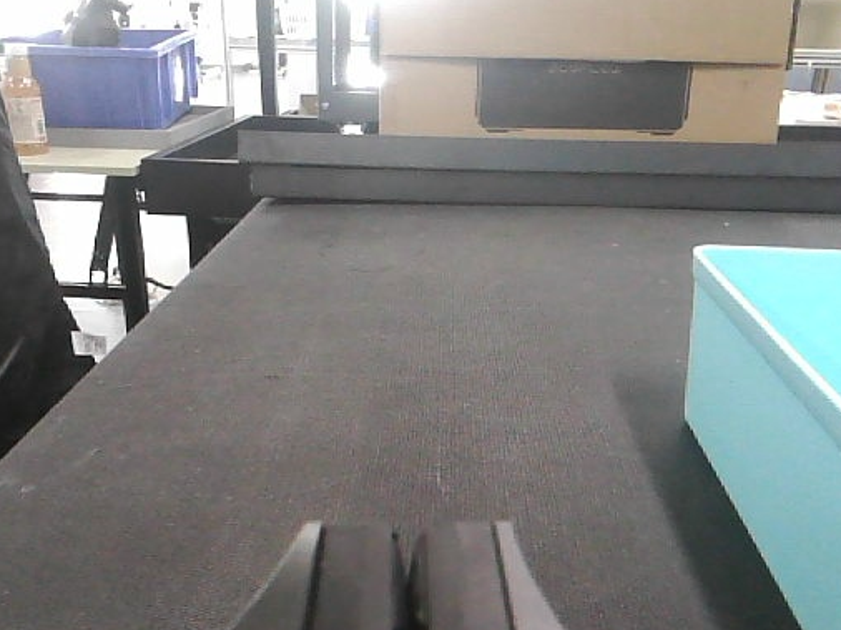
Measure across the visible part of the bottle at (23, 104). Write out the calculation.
Actual span ~ 18.7 cm
Edge pixels: (10, 43), (35, 153)
Apparent span = sqrt((35 - 10)**2 + (153 - 43)**2) = 113 px
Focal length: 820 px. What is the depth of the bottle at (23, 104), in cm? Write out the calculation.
Distance = focal length * actual span / apparent span = 820 * 18.7 / 113 = 135.7 cm
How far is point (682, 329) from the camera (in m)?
0.610
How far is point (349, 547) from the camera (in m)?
0.100
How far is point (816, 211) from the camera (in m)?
0.956
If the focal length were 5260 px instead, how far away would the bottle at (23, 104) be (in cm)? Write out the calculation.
Distance = focal length * actual span / apparent span = 5260 * 18.7 / 113 = 870.5 cm
